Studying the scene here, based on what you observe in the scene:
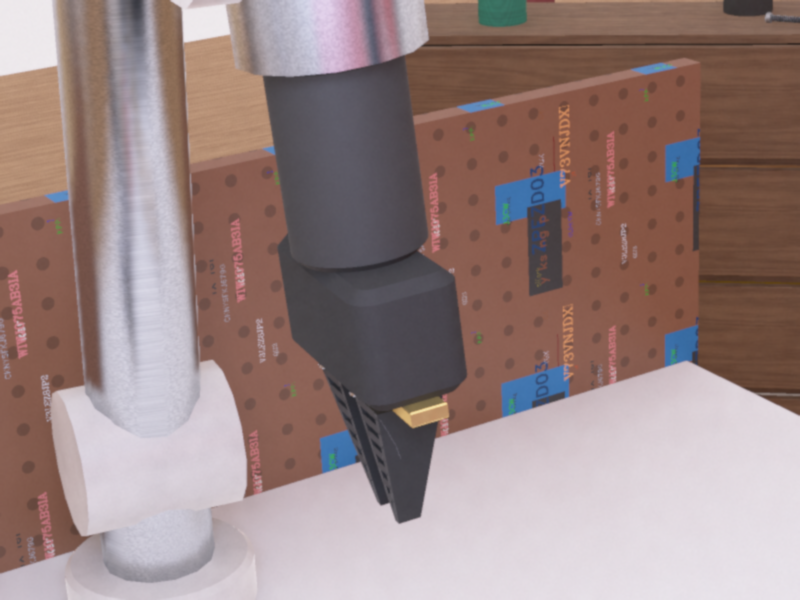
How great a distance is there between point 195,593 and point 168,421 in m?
0.114

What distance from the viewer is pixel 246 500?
1.378 metres

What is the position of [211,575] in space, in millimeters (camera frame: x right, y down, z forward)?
(-121, 177, 1207)

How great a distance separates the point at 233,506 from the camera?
1370mm

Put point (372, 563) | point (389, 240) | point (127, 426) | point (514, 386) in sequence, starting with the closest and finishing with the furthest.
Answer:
point (389, 240) → point (127, 426) → point (372, 563) → point (514, 386)

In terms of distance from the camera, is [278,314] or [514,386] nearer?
[278,314]

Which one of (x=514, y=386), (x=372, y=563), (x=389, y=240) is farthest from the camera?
(x=514, y=386)

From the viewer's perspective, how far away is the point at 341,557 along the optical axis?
1.292 metres

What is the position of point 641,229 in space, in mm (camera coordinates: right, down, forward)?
(193, -56, 1507)

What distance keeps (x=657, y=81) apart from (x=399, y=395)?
0.831 metres

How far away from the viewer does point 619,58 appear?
223.0cm

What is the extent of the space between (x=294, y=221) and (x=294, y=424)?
69.6 centimetres

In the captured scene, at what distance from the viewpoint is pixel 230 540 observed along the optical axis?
125.0cm

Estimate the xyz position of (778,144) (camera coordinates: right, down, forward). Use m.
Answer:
(0.449, -0.184, 2.233)

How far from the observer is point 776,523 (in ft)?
4.287

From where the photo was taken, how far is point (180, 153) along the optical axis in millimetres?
1089

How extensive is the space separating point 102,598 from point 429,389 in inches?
21.81

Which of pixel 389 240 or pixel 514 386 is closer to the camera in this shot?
pixel 389 240

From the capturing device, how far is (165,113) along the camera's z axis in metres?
1.066

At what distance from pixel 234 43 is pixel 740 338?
1.727 metres

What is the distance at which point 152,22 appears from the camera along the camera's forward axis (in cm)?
103.5

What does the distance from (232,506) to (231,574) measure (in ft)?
0.544

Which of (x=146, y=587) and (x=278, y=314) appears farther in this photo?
(x=278, y=314)
